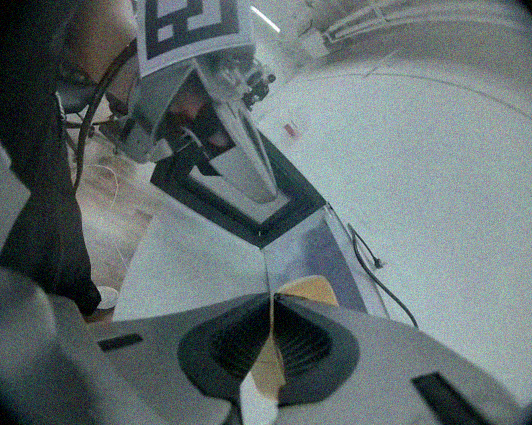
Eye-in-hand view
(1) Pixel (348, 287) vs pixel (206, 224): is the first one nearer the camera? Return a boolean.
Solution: False
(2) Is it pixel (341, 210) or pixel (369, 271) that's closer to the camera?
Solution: Pixel (369, 271)
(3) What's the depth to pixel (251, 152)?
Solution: 4.8 inches
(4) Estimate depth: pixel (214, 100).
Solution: 3.6 inches
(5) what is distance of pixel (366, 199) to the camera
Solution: 23.8 inches
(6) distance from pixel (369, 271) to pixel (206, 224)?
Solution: 14.4 inches
